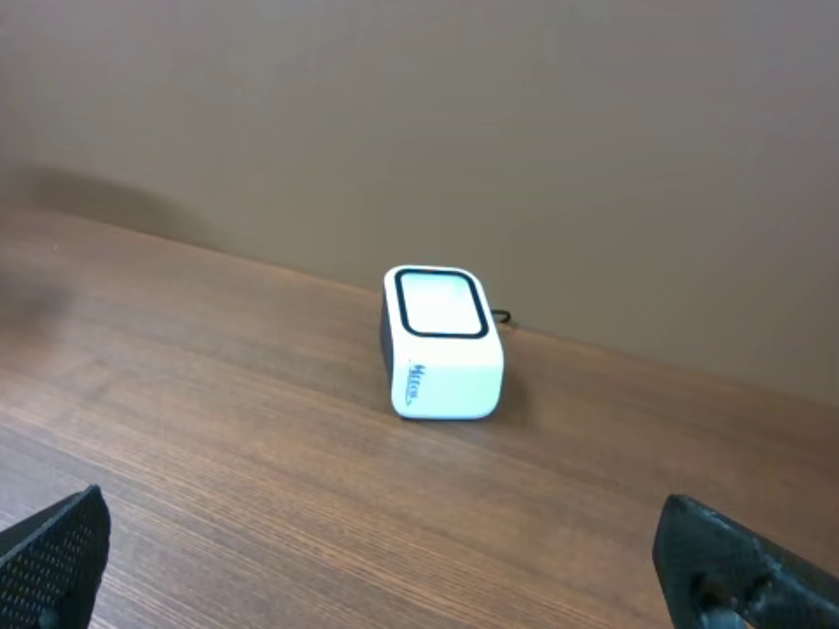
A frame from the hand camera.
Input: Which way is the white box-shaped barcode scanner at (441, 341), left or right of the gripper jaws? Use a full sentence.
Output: To bring the tool in line with the white box-shaped barcode scanner at (441, 341), nudge it right.
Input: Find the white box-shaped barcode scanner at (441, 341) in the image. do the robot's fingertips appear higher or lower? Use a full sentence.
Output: The robot's fingertips are lower in the image.
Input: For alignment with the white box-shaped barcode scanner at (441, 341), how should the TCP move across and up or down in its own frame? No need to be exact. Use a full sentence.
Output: In the gripper's frame, pointing the fingers straight at the white box-shaped barcode scanner at (441, 341) calls for a shift of 44 millimeters right and 135 millimeters down.
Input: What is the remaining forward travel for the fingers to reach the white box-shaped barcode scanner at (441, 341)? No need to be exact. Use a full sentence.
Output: The along-axis distance from the fingertips to the white box-shaped barcode scanner at (441, 341) works out to 327 millimeters.
